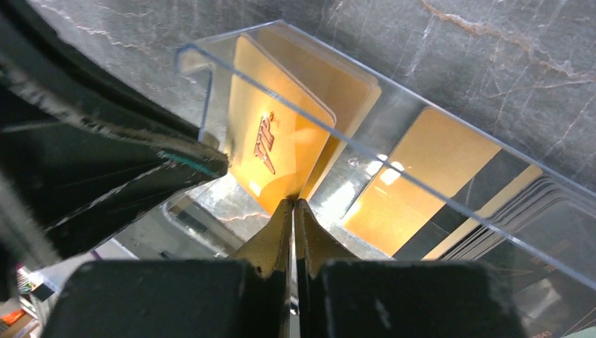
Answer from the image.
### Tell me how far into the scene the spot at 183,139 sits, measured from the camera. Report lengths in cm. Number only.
12.8

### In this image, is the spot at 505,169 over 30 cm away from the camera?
No

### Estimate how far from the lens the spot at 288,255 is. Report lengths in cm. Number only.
8.6

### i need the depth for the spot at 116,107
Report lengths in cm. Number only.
10.1

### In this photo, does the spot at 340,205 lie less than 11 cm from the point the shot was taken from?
No

